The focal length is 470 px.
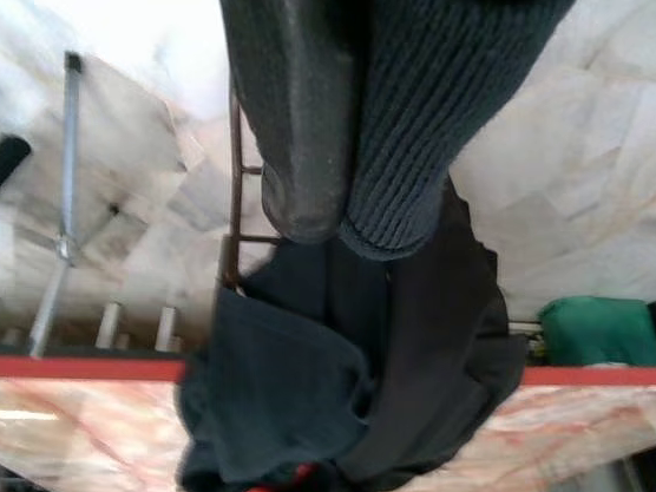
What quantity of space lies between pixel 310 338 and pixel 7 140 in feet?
2.75

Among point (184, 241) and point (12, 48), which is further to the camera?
point (184, 241)

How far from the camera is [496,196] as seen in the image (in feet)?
4.11

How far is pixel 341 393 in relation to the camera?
34.4cm

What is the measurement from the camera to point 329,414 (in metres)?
0.35

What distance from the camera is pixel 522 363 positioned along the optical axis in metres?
0.37

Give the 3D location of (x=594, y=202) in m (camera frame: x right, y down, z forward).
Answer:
(0.735, -0.121, 1.278)

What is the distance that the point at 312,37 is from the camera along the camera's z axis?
0.08 m

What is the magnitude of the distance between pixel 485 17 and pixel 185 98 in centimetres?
102.4

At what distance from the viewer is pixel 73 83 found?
3.149ft

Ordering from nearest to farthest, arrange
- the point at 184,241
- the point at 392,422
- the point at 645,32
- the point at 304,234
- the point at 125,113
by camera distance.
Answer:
the point at 304,234, the point at 392,422, the point at 645,32, the point at 125,113, the point at 184,241

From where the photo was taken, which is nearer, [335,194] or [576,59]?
[335,194]

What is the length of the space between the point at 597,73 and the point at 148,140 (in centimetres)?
97.7

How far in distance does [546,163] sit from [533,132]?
0.398 ft

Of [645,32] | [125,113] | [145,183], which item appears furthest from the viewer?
[145,183]

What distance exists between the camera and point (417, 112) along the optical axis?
7.6cm

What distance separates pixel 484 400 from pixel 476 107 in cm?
33.7

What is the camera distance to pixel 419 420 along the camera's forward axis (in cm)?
35.6

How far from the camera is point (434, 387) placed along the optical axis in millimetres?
346

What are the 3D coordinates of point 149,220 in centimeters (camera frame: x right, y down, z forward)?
(-49.0, -7.2, 130.2)

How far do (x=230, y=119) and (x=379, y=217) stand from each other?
1.00m

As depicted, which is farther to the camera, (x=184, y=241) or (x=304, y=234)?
(x=184, y=241)

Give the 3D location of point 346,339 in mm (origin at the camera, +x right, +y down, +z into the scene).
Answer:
(14, 68, 343)
